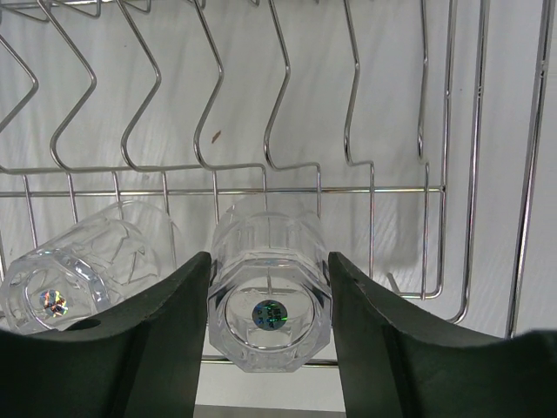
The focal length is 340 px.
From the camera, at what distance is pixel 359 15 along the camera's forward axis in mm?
199

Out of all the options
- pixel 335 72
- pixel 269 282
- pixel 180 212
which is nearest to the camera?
pixel 269 282

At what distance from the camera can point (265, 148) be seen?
0.218 meters

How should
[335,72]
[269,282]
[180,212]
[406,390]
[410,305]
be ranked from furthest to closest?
1. [180,212]
2. [335,72]
3. [269,282]
4. [410,305]
5. [406,390]

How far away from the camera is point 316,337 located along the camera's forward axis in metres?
0.131

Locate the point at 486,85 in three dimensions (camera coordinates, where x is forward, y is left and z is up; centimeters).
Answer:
(20.0, -12.3, 7.5)

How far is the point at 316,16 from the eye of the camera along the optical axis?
20.0 centimetres

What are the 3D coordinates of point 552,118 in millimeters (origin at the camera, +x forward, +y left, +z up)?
(200, -162, 55)

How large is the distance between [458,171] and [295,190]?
0.333 feet

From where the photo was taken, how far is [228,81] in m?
0.213

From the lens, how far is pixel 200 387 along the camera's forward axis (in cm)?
25.3

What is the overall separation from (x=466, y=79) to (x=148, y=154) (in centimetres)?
20.4

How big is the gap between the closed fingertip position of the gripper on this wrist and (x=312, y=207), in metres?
0.079

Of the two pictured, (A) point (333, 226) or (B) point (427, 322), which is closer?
(B) point (427, 322)

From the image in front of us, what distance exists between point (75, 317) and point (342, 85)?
0.186m

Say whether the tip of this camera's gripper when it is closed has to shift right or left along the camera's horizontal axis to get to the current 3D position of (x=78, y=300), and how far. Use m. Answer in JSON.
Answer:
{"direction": "left", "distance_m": 0.081}

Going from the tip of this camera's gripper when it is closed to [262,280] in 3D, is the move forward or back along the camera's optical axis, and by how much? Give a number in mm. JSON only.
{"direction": "back", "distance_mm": 23}

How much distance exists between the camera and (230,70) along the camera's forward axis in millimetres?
212

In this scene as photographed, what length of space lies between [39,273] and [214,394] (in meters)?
0.166

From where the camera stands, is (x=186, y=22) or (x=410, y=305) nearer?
(x=410, y=305)

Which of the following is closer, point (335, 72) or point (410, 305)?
point (410, 305)

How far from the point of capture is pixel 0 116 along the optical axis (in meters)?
0.230

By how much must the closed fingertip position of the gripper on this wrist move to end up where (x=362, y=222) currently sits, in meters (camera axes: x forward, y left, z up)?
(0.071, -0.058, 0.013)

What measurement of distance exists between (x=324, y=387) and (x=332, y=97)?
19.9cm

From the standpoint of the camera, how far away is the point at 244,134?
0.217 metres

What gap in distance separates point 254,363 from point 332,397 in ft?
0.469

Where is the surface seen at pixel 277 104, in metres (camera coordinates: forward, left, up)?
(0.212, 0.001, 0.067)
